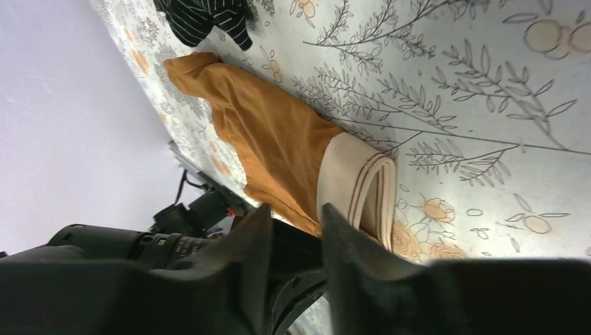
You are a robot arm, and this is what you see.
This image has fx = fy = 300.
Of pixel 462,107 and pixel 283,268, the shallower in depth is pixel 462,107.
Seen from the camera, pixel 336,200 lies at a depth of 0.181 m.
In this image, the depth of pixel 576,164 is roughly 0.101 m.
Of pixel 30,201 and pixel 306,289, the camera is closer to pixel 306,289.
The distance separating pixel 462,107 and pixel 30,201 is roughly 0.838 m.
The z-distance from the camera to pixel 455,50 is 0.110 m.
